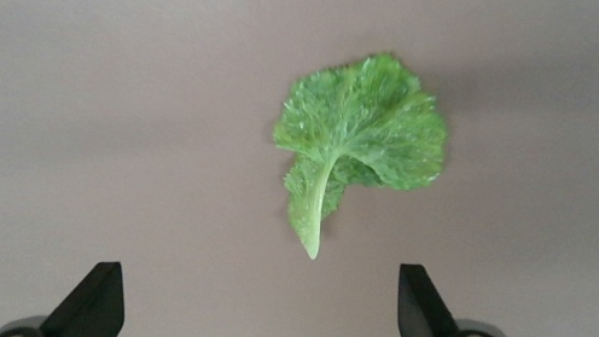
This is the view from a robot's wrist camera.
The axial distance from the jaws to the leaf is 20.4 cm.
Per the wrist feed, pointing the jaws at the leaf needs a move up.
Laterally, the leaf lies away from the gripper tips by 6.5 cm to the right.
